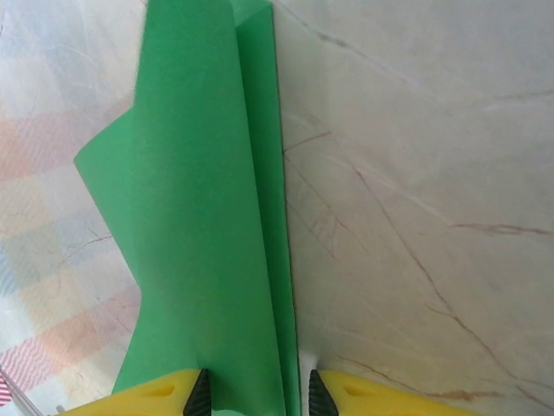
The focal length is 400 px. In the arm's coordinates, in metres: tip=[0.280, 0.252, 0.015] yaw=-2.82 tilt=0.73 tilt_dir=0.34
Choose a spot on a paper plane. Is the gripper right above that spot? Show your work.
Paper plane: pixel (209, 247)
Spot straight below the gripper: (260, 388)
Gap right in the image ≈ -0.009 m
Gap up in the image ≈ 0.037 m
Image right, in the arm's axes = (cos(yaw), sin(yaw)) = (cos(-2.82), sin(-2.82)) = (-0.949, -0.316)
Image up, in the arm's axes = (-sin(yaw), cos(yaw)) = (0.316, -0.949)
Move = gap right × image right + gap up × image up = -0.009 × (-0.949, -0.316) + 0.037 × (0.316, -0.949) = (0.020, -0.032) m
Target = tip + move = (0.280, 0.252) + (0.020, -0.032) = (0.300, 0.220) m
Length of the move = √(0.020² + (-0.032)²) = 0.038 m
Lined up (within 0.02 m)? 0.038 ≥ 0.02, so no
